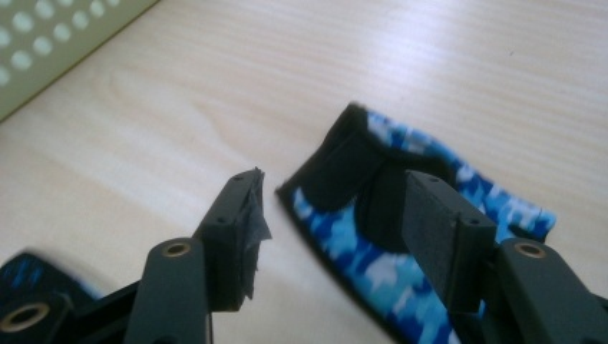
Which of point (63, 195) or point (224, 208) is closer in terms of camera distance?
point (224, 208)

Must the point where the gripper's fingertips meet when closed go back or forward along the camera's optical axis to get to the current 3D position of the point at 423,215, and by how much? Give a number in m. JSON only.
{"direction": "back", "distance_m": 0.027}

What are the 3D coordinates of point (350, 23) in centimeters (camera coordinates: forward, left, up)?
(23.9, -3.6, 11.4)

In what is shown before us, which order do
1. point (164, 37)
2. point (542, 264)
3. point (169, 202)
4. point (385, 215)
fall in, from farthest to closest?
point (164, 37) > point (169, 202) > point (385, 215) > point (542, 264)

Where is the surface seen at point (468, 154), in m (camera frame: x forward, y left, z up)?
(0.175, -0.093, 0.010)

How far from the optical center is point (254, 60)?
21.7cm

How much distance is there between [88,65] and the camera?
0.707 ft

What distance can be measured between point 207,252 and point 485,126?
7.04 inches

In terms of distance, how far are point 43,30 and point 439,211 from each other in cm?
24.0

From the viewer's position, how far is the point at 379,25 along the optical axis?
9.37 inches

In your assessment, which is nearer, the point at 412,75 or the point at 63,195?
the point at 63,195

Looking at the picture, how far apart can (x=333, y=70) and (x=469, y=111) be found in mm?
90

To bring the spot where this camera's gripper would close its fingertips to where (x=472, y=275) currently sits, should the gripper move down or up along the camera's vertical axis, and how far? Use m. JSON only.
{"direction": "down", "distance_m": 0.017}

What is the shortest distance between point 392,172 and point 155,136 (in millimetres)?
136

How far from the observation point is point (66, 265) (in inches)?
5.64

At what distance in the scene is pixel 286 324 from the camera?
130 mm

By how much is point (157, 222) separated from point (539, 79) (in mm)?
251

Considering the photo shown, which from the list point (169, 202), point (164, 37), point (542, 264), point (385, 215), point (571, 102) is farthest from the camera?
point (164, 37)

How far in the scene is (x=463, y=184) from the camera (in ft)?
0.51

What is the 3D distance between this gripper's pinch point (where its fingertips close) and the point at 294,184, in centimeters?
4.9

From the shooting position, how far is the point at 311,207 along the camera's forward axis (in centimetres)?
14.9

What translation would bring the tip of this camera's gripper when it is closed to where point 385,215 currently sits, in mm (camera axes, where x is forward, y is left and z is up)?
(25, -27, -13)

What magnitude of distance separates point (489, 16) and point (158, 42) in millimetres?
255

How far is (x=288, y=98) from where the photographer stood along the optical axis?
19.8 centimetres

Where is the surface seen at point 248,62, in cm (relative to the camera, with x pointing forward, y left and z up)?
(21.6, 3.8, 7.6)

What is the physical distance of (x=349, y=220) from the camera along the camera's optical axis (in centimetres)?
14.3

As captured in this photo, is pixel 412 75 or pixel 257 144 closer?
pixel 257 144
